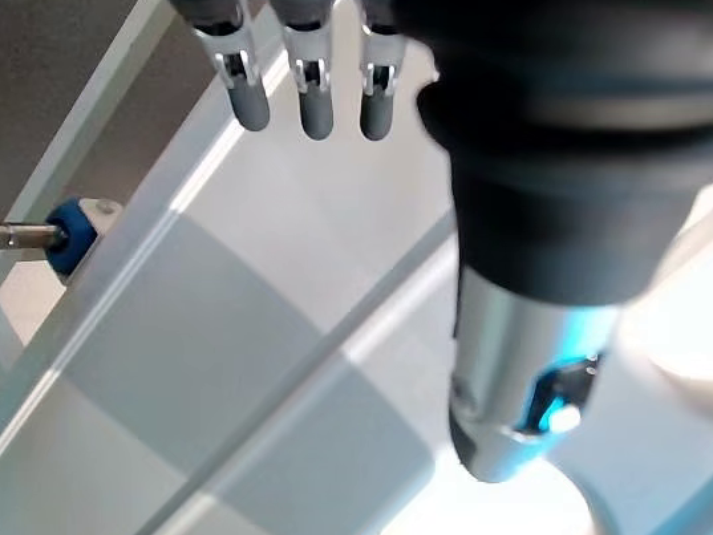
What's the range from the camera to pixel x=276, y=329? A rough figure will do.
22 centimetres
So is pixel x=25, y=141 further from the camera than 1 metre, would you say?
no
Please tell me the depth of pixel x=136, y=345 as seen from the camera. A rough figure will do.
26 centimetres
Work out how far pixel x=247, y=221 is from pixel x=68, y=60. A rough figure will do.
55 centimetres
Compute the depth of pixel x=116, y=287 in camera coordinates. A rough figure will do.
26 centimetres
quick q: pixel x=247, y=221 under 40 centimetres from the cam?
yes
